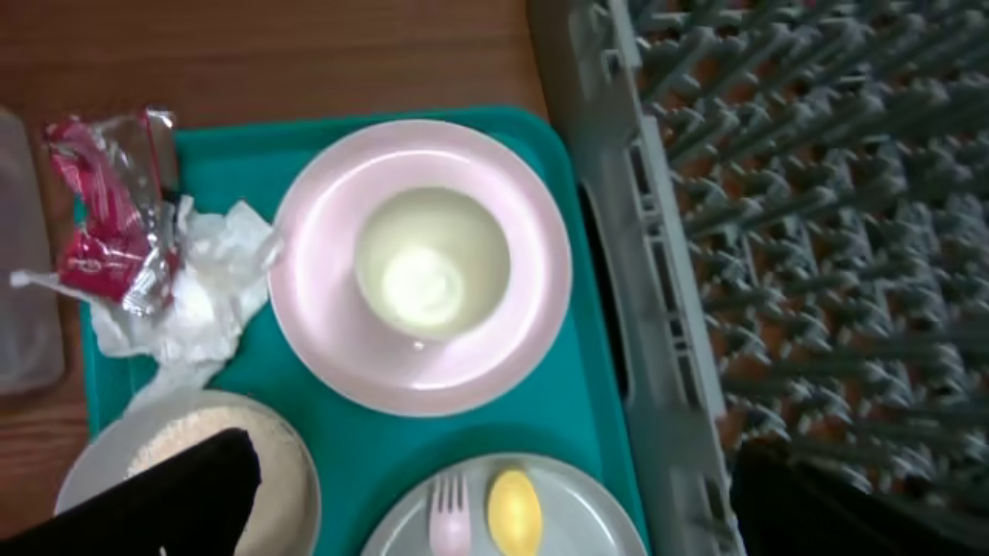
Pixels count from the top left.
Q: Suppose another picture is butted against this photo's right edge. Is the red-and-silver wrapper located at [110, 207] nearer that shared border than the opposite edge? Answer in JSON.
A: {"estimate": "no"}
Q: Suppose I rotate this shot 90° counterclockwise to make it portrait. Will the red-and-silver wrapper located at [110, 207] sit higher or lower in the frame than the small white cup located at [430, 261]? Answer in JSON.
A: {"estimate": "lower"}
